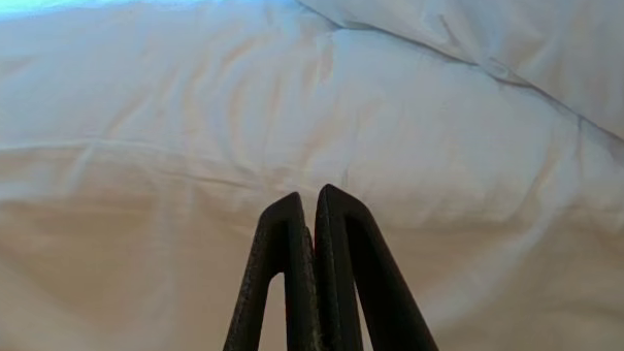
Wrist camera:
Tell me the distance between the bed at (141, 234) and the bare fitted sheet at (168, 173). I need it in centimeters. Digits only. 4.9
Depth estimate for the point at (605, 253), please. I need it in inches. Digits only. 15.7
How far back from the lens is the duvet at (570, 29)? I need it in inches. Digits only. 15.4
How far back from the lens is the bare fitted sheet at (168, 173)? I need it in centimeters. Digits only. 41.3
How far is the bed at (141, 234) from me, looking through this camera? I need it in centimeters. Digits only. 43.2
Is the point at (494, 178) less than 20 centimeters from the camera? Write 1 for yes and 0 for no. 0
